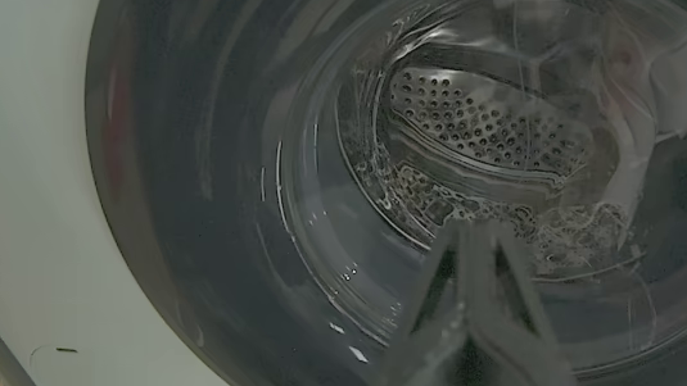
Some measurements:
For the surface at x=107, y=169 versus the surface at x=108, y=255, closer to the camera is the surface at x=107, y=169.
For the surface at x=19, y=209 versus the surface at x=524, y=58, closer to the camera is the surface at x=524, y=58.
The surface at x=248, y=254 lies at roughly 421 millimeters from the camera.
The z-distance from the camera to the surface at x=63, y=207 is 461 millimeters.
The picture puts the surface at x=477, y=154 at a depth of 410 millimeters.
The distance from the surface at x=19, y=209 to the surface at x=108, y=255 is 65 millimeters.
